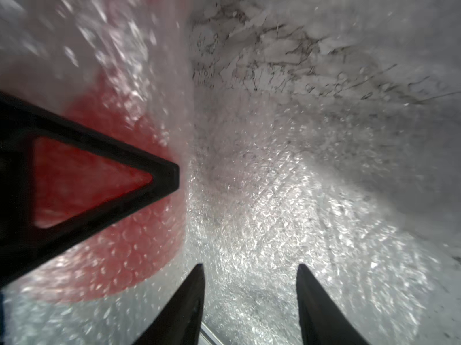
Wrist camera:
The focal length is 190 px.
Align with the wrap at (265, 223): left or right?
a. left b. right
b
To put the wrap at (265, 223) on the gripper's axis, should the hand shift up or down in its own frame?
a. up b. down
b
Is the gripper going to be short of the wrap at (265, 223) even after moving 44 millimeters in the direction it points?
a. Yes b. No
a
